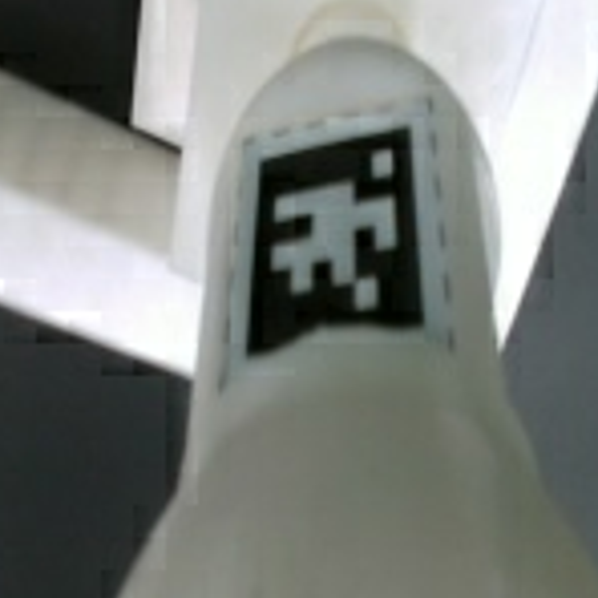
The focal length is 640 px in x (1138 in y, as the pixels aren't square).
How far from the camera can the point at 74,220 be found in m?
0.16

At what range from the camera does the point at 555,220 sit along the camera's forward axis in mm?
198

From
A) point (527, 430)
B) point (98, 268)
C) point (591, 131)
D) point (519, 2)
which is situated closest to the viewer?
point (519, 2)

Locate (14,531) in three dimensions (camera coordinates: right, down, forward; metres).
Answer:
(-0.108, 0.049, 0.241)

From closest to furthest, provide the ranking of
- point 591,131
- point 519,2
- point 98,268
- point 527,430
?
1. point 519,2
2. point 98,268
3. point 591,131
4. point 527,430

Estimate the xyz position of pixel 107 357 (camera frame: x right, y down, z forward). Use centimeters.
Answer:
(-6.4, 1.1, 21.3)

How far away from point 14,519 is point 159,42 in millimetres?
131

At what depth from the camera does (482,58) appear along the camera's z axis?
114mm

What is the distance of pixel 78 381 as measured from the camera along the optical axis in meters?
0.22

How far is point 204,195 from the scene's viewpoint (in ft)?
0.41

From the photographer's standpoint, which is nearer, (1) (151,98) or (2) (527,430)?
(1) (151,98)

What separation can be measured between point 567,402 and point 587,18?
102 mm

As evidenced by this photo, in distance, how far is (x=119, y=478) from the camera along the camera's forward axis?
0.23 meters

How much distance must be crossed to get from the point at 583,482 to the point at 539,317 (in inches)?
2.03

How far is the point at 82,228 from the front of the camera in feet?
0.53

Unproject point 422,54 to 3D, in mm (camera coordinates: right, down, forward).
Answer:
(22, -24, 115)

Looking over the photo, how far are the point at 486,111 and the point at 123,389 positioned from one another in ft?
0.47

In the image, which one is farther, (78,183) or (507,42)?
(78,183)

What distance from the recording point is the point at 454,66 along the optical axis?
0.378 feet

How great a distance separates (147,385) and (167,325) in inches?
2.04

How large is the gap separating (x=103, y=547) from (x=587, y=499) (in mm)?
185

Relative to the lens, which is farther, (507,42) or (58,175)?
(58,175)

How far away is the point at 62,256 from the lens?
0.16 m
